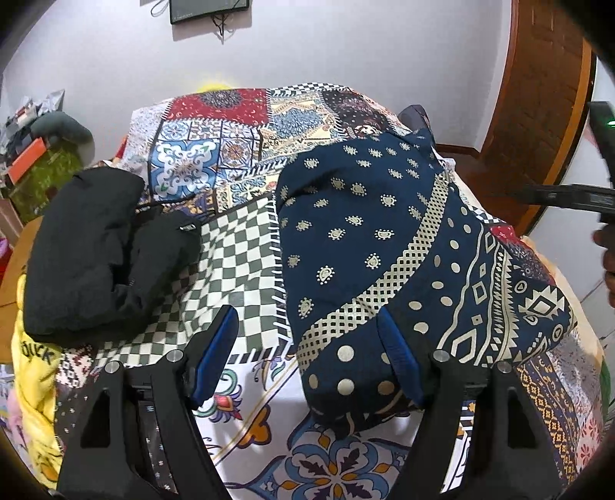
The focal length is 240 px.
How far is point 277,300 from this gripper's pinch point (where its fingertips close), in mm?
64

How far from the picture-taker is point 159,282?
18.4cm

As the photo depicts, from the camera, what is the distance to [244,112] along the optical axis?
481 mm

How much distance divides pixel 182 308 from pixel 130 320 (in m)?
0.065

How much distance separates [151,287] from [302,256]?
142 millimetres

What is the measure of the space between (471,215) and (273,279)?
187 millimetres

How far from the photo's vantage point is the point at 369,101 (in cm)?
59.2

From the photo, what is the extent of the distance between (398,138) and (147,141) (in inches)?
16.68

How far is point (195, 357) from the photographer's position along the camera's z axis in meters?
0.071

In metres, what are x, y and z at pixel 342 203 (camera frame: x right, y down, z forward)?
(0.025, -0.031, 0.161)

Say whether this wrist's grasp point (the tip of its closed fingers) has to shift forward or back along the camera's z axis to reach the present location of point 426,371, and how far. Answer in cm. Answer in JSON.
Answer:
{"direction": "back", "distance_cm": 6.6}

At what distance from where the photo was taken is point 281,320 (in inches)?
6.87

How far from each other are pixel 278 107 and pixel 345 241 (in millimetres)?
511

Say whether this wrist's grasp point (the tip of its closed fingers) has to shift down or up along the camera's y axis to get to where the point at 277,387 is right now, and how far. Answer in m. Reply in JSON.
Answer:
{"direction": "down", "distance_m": 0.059}

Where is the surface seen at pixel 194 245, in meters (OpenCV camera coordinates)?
(-0.127, -0.003, 0.245)

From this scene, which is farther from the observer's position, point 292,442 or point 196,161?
point 196,161

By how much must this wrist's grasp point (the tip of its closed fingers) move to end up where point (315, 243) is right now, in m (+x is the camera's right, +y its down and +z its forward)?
(0.006, -0.038, 0.019)

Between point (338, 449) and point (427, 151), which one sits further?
point (427, 151)

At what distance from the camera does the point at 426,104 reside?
4.171ft

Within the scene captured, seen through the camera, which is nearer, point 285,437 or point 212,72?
point 285,437

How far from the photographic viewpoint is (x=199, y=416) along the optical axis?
12.9cm

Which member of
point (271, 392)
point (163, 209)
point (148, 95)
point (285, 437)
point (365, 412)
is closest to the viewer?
point (365, 412)

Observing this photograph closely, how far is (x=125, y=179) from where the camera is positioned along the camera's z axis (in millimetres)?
243

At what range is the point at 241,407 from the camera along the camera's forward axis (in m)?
0.133

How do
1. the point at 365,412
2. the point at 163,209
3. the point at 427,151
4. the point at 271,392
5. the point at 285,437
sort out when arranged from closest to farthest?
the point at 365,412
the point at 285,437
the point at 271,392
the point at 427,151
the point at 163,209

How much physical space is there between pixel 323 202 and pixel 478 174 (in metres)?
1.941

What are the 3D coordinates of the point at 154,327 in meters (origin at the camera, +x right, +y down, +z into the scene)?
(-0.170, 0.087, 0.212)
